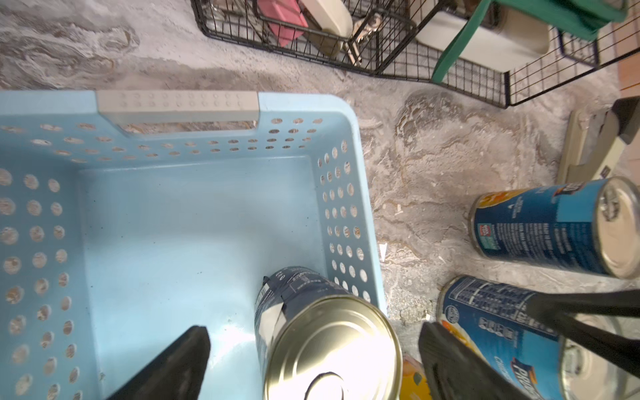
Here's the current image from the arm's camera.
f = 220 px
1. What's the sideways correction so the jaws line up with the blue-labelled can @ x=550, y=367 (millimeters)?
173 mm to the right
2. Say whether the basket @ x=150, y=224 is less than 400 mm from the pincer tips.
yes
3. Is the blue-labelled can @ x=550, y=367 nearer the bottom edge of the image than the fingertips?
yes
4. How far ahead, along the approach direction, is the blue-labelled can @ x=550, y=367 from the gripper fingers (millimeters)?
33 mm
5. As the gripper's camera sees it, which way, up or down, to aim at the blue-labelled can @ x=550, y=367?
down
